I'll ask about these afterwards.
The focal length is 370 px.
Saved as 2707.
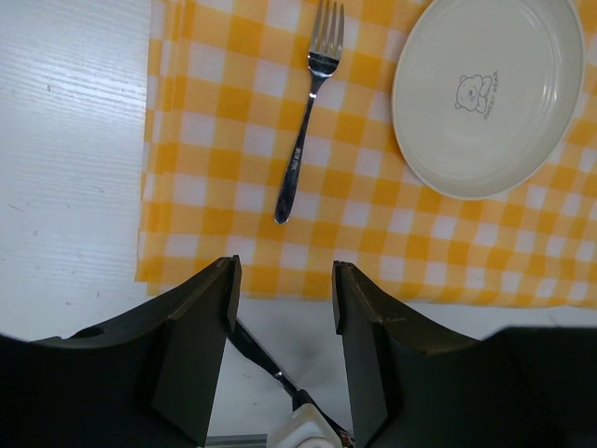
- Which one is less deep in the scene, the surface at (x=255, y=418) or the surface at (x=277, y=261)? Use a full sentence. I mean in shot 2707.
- Out of the surface at (x=255, y=418) and the surface at (x=277, y=261), closest to the camera is the surface at (x=277, y=261).
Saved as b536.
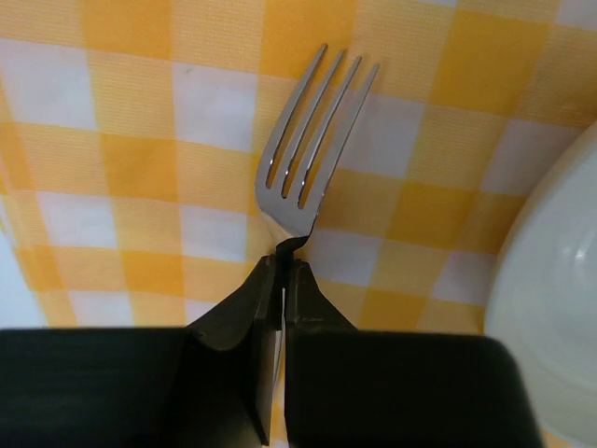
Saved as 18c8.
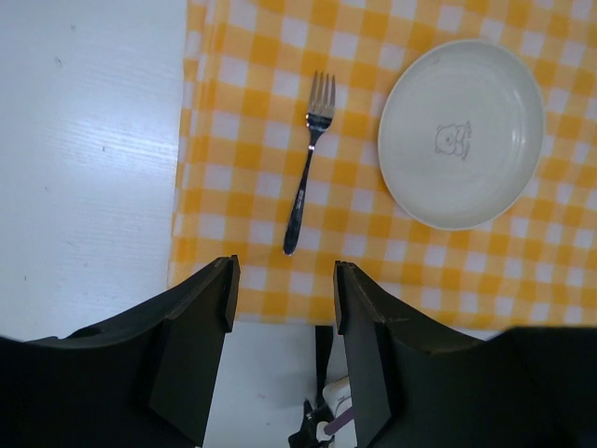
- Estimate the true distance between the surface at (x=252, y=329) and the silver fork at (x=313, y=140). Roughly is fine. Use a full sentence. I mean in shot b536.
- A straight line from the surface at (x=252, y=329) to the silver fork at (x=313, y=140) would be 7cm long.
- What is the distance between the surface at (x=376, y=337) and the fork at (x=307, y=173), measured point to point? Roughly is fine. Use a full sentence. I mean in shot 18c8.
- Going straight from the surface at (x=376, y=337) to the fork at (x=307, y=173) covers 31cm.
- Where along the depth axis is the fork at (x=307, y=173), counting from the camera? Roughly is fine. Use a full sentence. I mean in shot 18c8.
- The camera is separated from the fork at (x=307, y=173) by 38cm.
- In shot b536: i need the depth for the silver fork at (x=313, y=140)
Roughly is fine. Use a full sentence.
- The camera sees the silver fork at (x=313, y=140) at a depth of 12cm.
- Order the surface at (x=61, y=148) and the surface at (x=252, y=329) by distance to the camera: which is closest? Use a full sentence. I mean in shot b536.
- Comparing the surface at (x=61, y=148) with the surface at (x=252, y=329), the nearer to the camera is the surface at (x=252, y=329).
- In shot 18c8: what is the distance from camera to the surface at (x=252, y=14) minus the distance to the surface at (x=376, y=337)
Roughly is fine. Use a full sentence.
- The distance from the camera to the surface at (x=252, y=14) exceeds that to the surface at (x=376, y=337) by 26cm.
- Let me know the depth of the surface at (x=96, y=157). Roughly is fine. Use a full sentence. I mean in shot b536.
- The camera depth at the surface at (x=96, y=157) is 13cm.
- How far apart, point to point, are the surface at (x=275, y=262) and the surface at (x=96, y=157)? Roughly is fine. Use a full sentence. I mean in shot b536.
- The vector from the surface at (x=275, y=262) to the surface at (x=96, y=157) has a length of 7cm.
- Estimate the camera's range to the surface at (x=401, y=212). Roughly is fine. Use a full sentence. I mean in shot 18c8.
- From the look of it, the surface at (x=401, y=212) is 41cm from the camera.
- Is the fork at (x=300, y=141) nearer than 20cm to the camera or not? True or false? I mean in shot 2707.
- False
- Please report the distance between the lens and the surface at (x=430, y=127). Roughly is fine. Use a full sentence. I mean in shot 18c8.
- The surface at (x=430, y=127) appears at a camera distance of 40cm.
